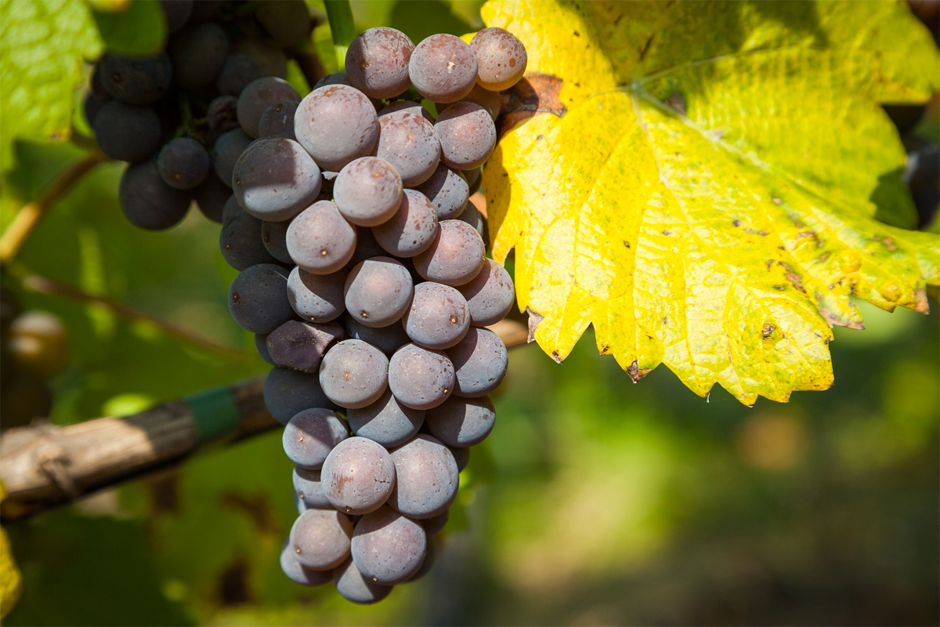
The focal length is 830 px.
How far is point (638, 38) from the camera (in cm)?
18.2
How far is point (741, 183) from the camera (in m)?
0.180
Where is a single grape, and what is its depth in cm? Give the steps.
Position in the image: (276, 179)
Edges: (232, 179), (321, 179)
Apparent size = 321 - 232 = 89 px
Real size ≈ 1.5 cm
Depth = focal length · real size / apparent size = 830 · 1.5 / 89 = 14.0 cm
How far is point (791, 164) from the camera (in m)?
0.190
